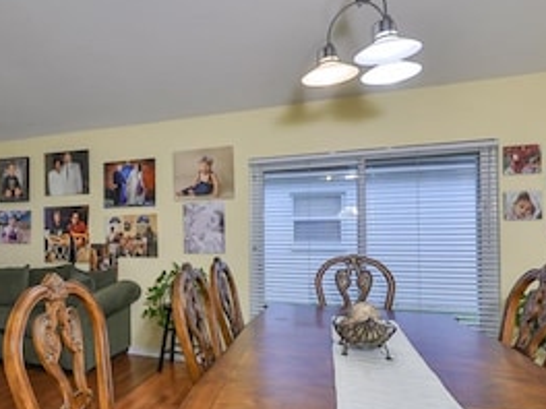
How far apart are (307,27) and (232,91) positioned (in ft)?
3.02

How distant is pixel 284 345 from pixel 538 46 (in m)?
2.85

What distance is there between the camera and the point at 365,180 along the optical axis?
4.16 metres

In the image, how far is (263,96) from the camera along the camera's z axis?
13.1 ft

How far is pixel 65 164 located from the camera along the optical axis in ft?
14.5

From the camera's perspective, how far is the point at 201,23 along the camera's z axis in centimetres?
310

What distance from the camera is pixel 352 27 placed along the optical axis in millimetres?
3188

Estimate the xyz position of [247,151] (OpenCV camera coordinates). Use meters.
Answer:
(-0.30, -0.46, 4.21)

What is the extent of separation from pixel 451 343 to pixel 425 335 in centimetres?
15

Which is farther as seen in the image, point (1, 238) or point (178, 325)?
point (1, 238)

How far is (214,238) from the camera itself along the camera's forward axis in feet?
13.8

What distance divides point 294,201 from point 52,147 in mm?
2533

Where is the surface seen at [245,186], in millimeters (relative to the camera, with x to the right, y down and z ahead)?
(-316, -148, 4213)

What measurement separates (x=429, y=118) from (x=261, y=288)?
1837 millimetres

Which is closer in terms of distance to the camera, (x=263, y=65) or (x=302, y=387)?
(x=302, y=387)

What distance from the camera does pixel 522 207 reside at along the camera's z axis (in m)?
3.96

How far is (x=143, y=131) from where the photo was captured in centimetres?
435

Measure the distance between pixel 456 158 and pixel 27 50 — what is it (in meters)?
3.35

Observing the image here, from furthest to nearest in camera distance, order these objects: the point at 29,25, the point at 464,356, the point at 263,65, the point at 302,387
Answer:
the point at 263,65
the point at 29,25
the point at 464,356
the point at 302,387

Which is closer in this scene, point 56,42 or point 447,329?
point 447,329

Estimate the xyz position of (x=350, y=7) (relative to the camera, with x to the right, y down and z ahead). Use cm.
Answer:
(36, -112, 299)

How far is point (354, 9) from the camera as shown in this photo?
3048mm

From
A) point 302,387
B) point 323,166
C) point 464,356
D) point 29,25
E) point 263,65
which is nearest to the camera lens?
point 302,387
